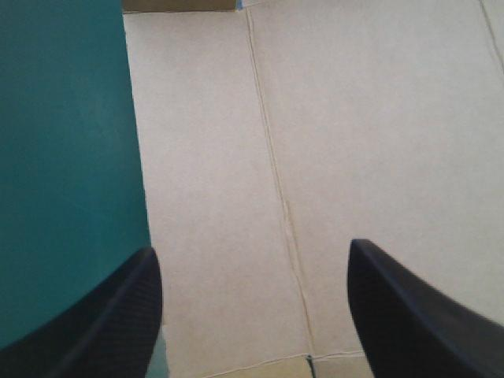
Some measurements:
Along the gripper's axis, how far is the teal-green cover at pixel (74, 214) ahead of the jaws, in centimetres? Approximately 19.6 cm
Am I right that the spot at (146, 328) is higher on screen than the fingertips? No
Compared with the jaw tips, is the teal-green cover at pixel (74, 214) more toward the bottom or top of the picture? Top
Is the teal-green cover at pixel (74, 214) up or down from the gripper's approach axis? Down
